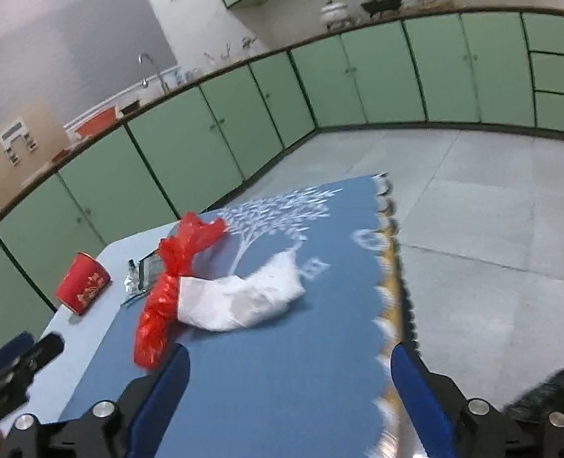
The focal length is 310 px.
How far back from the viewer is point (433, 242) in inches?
38.34

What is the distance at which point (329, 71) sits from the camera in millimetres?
2017

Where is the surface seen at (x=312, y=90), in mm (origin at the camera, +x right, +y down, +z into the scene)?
(230, -1085, 2226)

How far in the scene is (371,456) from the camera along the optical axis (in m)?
0.135

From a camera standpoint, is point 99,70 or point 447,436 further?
point 99,70

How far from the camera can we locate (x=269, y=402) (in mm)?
186

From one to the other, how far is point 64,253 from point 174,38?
1.813 metres

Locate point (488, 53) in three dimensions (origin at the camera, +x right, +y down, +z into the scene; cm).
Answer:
(112.4, -102.4, 121.9)

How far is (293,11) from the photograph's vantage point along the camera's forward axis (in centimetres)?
234.4

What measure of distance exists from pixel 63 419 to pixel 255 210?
371mm

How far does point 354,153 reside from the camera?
1861 mm

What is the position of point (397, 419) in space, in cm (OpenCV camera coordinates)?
(7.2, 11.7, 15.5)

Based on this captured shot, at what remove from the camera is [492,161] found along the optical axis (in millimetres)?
1248

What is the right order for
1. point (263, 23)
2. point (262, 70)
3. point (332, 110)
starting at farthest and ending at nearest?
1. point (263, 23)
2. point (332, 110)
3. point (262, 70)

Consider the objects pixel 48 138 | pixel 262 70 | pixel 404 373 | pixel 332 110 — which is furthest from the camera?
pixel 332 110

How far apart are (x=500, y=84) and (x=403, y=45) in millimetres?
625

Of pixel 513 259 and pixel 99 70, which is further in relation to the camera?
pixel 99 70

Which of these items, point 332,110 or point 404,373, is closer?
point 404,373

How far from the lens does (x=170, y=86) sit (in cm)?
206.5

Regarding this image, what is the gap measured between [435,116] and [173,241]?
194.2 cm

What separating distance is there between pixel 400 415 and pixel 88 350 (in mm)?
362

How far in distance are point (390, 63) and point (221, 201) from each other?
1.418m

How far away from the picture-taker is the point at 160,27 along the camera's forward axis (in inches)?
74.99
